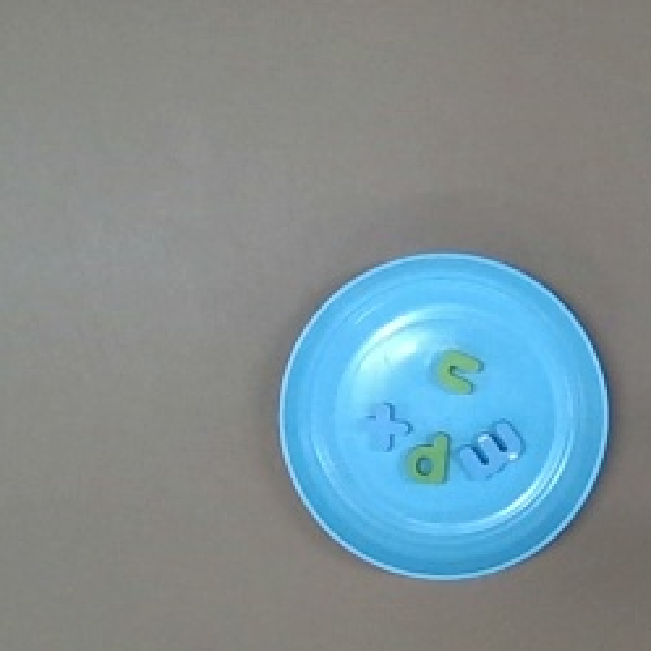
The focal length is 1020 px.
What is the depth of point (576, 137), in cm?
63.4
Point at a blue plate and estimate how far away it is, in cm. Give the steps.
Position in the image: (443, 406)
Endpoints: (281, 417), (607, 417)
Apparent span = 607 - 281 = 326 px
Physical span: about 19.9 cm
Depth = focal length * physical span / apparent span = 1020 * 19.9 / 326 = 62.3 cm
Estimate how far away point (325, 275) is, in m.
0.637
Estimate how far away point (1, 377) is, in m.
0.641
